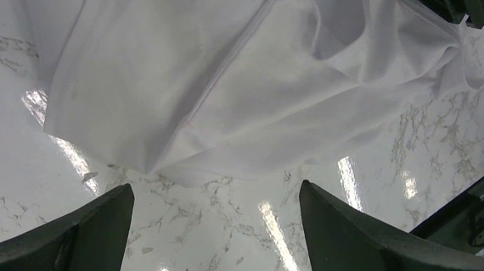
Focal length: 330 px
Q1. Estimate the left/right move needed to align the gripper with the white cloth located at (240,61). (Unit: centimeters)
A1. I'd say 2.0 centimeters right.

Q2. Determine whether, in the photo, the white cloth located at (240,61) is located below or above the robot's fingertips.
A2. In the photo, the white cloth located at (240,61) is above the robot's fingertips.

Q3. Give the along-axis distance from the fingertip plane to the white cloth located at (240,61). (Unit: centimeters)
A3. Around 14.3 centimeters forward.

